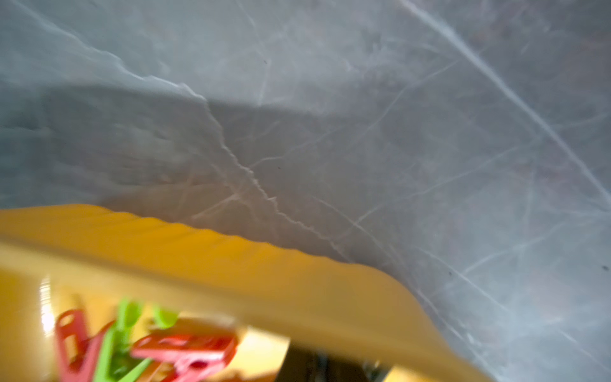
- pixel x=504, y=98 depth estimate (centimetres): 10.1
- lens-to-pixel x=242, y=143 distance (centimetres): 11.4
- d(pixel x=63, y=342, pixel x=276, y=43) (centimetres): 18.9
